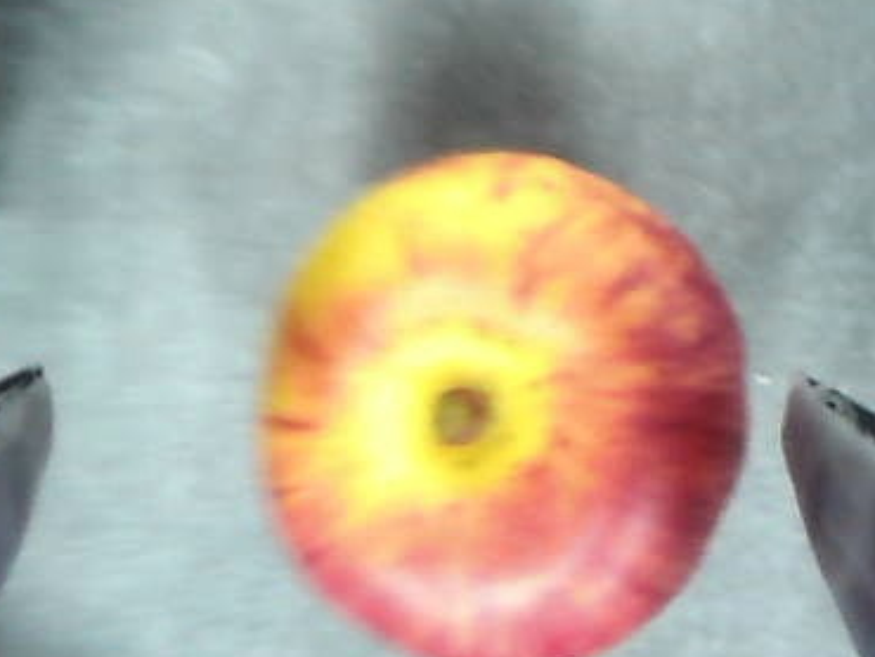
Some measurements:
To grasp the apple, the gripper must open about 65 mm.
In camera coordinates, the apple has a depth of 139 mm.
